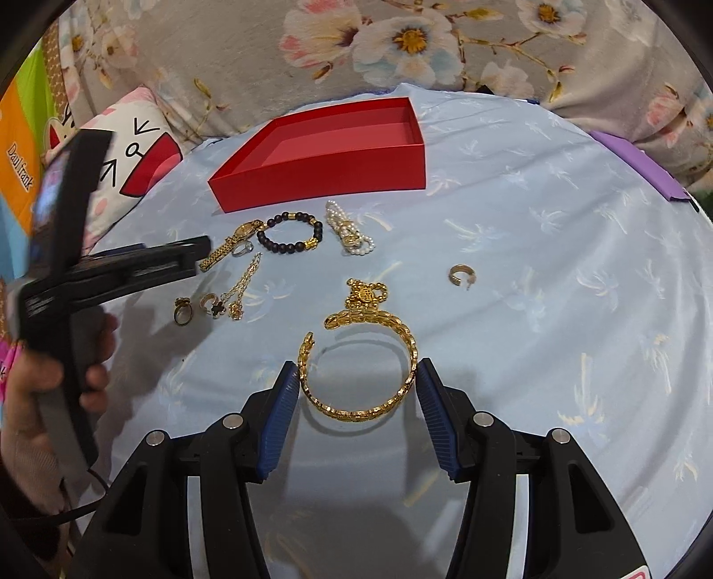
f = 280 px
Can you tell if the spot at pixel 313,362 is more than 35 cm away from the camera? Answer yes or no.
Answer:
no
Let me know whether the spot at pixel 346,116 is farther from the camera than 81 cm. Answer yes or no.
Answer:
no
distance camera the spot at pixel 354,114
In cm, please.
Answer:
39.4 cm
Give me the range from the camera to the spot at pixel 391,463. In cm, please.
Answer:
11.5 cm
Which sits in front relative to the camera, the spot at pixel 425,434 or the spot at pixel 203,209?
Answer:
the spot at pixel 425,434
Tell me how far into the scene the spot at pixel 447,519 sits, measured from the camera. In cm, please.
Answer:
9.2 cm
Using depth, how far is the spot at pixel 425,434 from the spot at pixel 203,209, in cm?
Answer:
37.6 cm
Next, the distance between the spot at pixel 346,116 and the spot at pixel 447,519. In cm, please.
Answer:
51.8 cm
